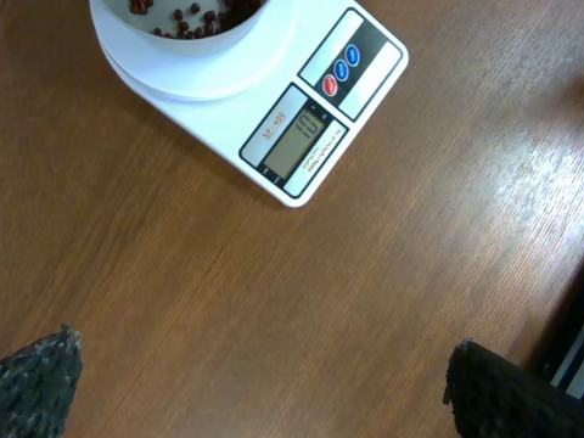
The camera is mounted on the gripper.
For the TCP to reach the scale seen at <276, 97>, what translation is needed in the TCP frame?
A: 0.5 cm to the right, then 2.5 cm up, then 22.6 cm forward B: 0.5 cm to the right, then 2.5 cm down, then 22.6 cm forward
A
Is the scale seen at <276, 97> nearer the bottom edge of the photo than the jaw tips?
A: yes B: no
B
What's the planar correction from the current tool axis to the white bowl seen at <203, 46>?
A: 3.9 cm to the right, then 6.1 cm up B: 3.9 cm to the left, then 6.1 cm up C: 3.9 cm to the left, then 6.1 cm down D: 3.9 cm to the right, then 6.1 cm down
B
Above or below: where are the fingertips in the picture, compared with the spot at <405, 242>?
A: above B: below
B
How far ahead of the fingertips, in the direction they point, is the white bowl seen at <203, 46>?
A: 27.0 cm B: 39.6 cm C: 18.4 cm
C
